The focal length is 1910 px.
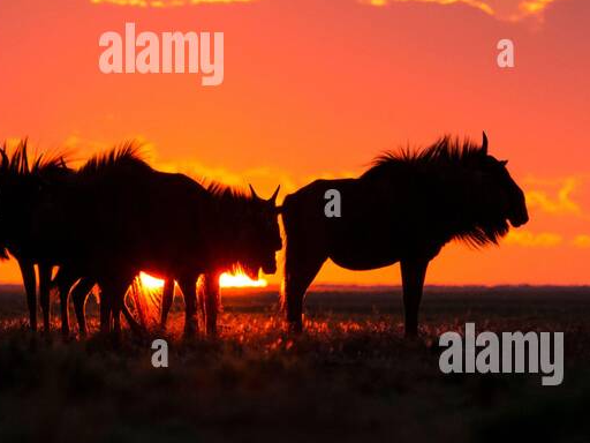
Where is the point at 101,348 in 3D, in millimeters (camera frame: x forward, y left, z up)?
(25496, 2566, -1696)

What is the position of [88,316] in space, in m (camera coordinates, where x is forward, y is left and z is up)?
(48.67, 5.25, -2.42)

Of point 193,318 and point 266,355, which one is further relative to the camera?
point 193,318

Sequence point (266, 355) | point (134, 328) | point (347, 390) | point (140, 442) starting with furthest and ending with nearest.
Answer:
point (134, 328) > point (266, 355) > point (347, 390) > point (140, 442)

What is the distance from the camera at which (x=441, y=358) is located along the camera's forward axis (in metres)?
24.1

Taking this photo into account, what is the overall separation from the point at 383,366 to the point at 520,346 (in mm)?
2448

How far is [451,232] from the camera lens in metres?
30.8

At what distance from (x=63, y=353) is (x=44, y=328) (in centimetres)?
864

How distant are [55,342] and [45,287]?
11.7ft

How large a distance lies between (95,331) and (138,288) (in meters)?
1.64

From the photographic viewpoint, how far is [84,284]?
29.5 meters

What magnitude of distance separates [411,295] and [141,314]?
15.5ft

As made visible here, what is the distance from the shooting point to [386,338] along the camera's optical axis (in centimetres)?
2888

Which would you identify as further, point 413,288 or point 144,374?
point 413,288

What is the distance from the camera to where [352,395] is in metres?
19.5

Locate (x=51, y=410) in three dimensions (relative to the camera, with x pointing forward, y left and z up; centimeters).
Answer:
(1644, 209, -162)

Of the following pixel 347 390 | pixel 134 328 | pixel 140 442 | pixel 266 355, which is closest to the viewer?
pixel 140 442

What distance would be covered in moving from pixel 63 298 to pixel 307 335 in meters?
3.81

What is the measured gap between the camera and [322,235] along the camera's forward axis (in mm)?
31723

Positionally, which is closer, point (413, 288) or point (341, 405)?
point (341, 405)

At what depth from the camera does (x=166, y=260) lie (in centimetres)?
2914

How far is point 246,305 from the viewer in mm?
74366

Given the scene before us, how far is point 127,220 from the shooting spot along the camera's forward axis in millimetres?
28445
